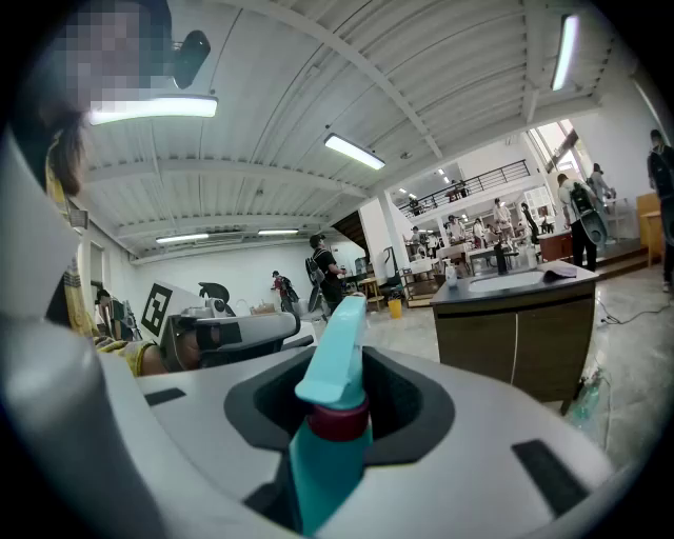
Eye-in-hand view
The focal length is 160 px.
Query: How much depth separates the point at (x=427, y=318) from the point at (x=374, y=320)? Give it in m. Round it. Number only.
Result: 0.7
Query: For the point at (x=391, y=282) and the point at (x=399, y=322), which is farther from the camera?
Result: point at (x=391, y=282)
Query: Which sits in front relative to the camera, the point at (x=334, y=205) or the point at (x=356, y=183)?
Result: point at (x=356, y=183)
